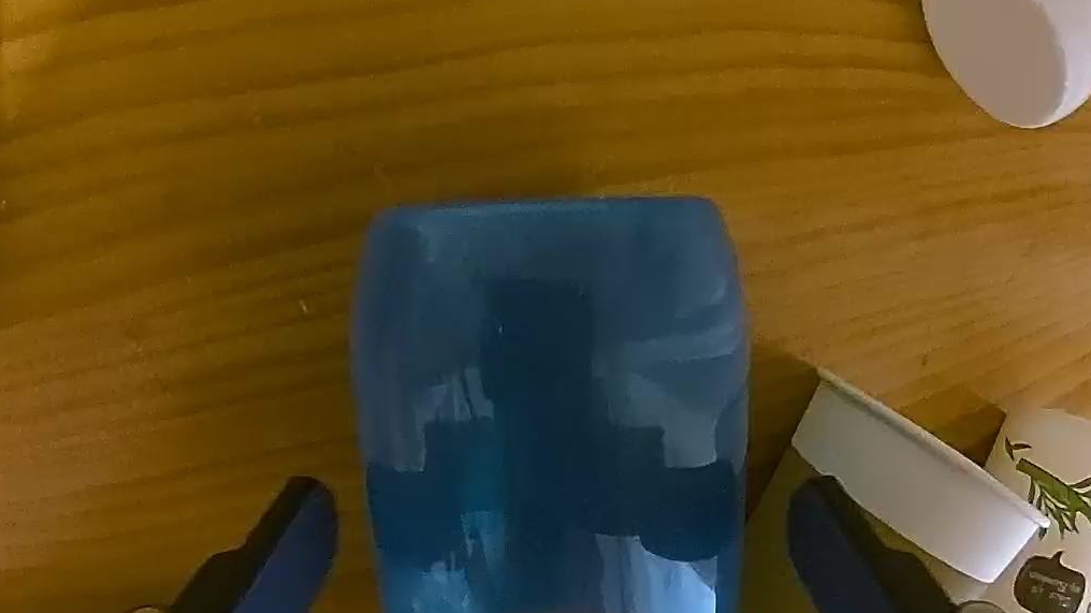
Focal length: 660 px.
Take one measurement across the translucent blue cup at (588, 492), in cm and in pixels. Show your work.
Real size ≈ 6.0 cm
Edge pixels: (368, 501), (743, 486)
Apparent size = √((743 - 368)² + (501 - 486)²) = 375 px
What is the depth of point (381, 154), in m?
0.127
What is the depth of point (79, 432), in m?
0.115
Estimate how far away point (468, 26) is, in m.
0.127
